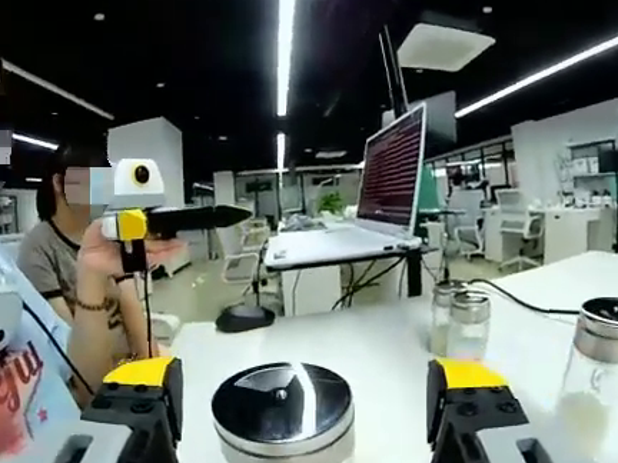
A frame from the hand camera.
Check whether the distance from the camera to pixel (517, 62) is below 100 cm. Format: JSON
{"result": false}
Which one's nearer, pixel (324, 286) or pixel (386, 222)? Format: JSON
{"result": "pixel (386, 222)"}
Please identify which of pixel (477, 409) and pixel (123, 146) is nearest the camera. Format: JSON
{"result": "pixel (477, 409)"}
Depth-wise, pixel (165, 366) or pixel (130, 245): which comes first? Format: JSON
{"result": "pixel (165, 366)"}
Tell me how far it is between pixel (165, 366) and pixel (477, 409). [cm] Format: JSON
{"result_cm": 10.5}
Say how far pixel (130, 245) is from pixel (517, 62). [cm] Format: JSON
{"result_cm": 431.2}
